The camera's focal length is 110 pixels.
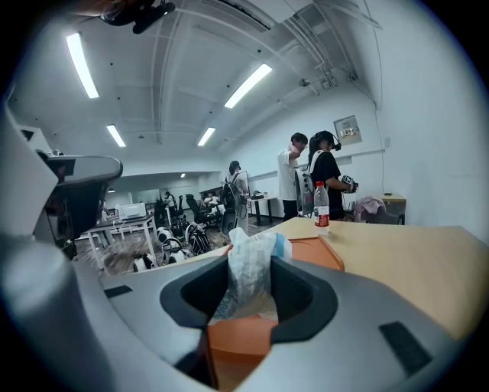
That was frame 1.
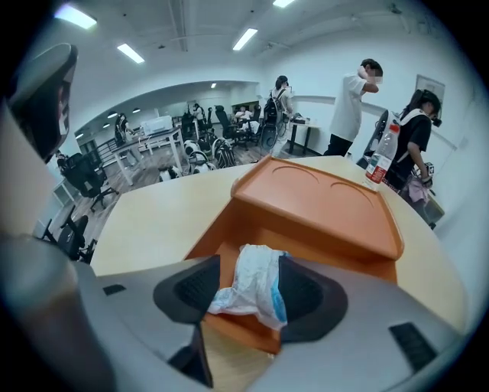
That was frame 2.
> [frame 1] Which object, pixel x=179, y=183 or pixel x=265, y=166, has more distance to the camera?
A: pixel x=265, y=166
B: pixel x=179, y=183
B
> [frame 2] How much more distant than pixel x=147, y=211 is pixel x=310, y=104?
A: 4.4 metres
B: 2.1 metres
B
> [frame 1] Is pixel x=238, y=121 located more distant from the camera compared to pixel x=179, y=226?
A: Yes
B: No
A
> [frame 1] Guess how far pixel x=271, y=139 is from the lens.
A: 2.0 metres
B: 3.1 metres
B
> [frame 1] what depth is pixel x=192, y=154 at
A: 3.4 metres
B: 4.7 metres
B
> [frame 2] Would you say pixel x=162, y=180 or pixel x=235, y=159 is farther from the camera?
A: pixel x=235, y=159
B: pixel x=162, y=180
A
